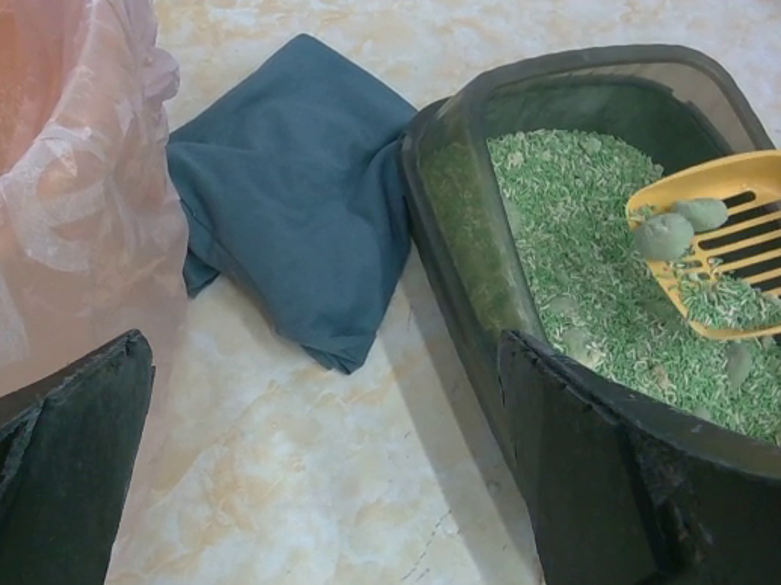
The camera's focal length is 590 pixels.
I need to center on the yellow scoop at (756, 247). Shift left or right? It's right for the yellow scoop at (756, 247).
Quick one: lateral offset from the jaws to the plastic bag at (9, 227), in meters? Best guess: 0.073 meters to the left.
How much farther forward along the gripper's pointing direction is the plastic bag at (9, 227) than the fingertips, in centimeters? 1.2 centimeters from the fingertips.
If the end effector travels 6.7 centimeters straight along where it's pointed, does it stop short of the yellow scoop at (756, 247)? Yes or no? Yes
